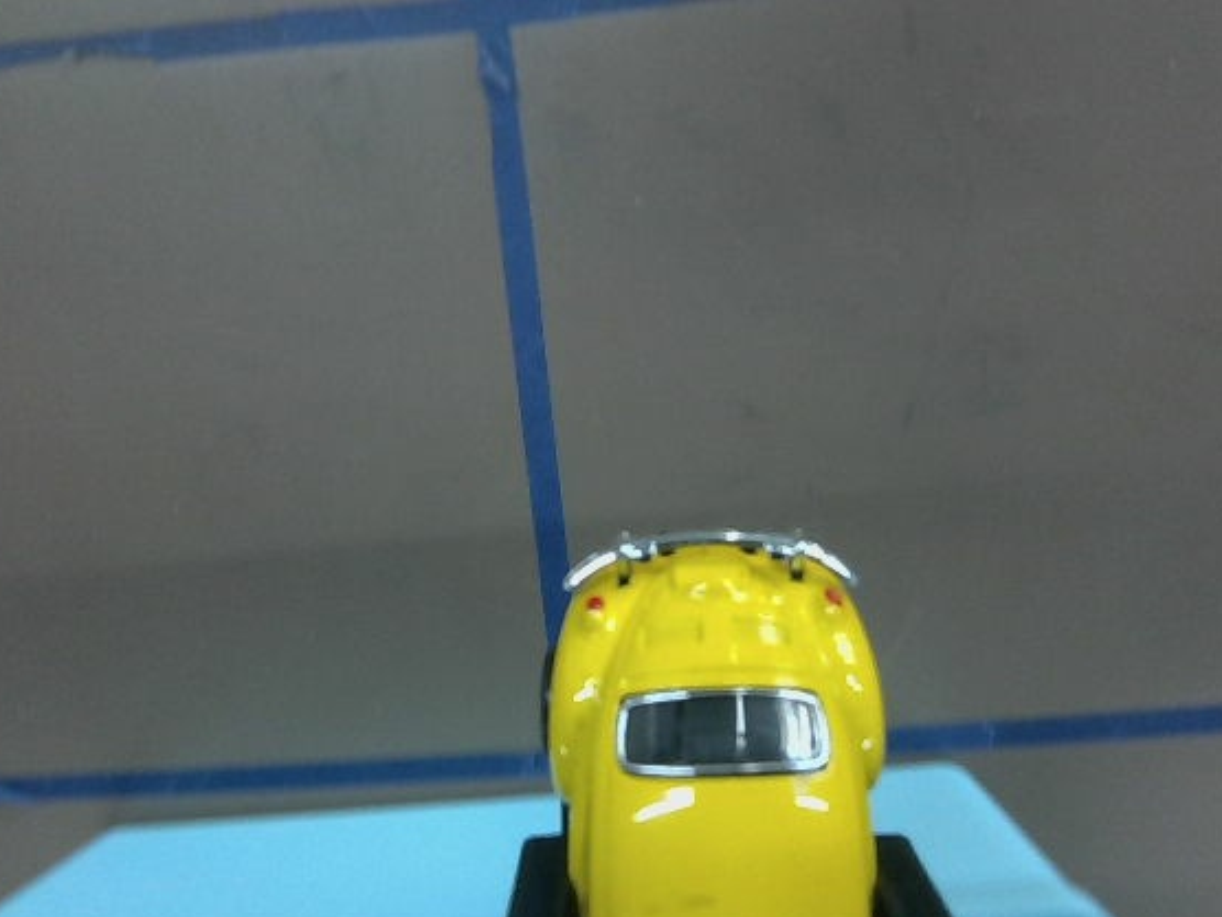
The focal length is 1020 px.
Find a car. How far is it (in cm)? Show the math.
Pixel: (715, 706)
Edges: (557, 791), (867, 791)
Span in pixels = 867 - 557 = 310 px
True span ≈ 4.3 cm
Distance = focal length × true span / span in pixels = 1020 × 4.3 / 310 = 14.1 cm
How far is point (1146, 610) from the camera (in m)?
0.319
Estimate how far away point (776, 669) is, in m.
0.134
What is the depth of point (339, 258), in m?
0.313
